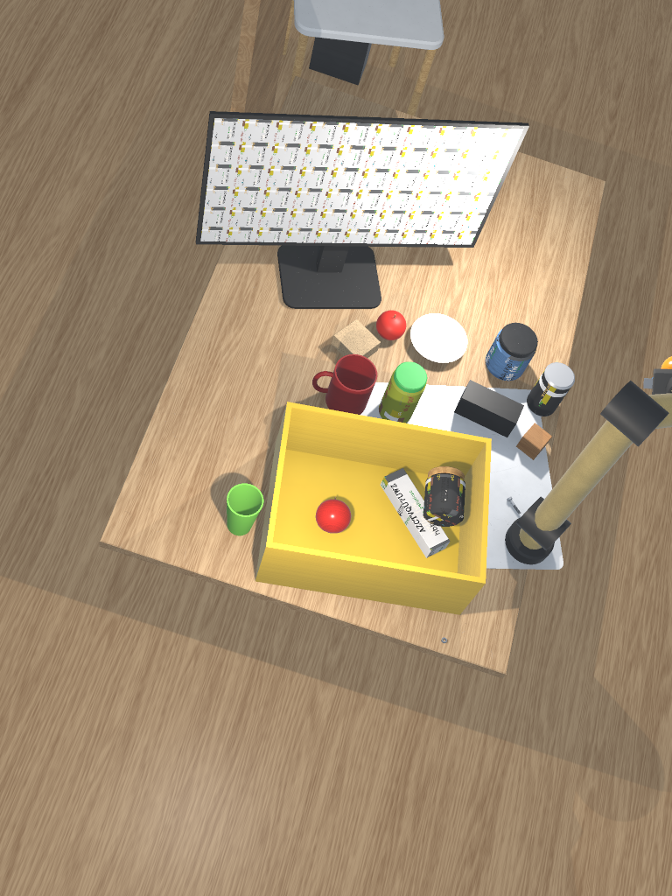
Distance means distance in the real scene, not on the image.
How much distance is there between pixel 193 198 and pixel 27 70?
70.1cm

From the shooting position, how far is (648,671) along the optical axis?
9.669 ft

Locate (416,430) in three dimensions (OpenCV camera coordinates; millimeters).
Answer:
(154, -34, 2132)

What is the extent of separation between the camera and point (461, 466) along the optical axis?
7.351 feet

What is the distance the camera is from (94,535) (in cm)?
285.0

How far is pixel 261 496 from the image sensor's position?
6.809 ft

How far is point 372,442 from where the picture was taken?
2191 mm

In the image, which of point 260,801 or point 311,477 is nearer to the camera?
point 311,477

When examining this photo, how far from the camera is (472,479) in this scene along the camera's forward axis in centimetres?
220.9

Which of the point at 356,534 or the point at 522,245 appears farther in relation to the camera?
the point at 522,245

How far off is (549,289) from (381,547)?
2.583 ft

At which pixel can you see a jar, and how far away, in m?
[511,352], 2.340 m

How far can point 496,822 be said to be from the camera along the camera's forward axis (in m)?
2.693

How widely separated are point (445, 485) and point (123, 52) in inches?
86.97

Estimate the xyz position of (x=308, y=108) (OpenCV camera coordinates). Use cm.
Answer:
(-6.7, -82.1, 270.2)

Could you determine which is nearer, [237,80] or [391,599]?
[391,599]

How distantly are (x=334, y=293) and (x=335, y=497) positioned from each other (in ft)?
1.668

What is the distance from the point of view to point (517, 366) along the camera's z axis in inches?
93.38
